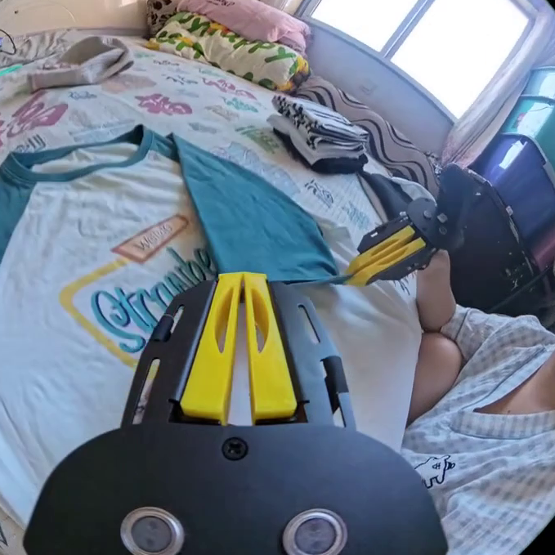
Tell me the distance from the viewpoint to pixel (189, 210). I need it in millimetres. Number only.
241
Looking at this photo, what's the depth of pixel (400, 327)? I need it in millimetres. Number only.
353
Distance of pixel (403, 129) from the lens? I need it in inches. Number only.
47.2
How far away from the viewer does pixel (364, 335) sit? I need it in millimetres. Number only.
294
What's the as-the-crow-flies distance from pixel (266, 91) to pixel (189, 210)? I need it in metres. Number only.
1.016
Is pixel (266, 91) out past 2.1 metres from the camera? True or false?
False
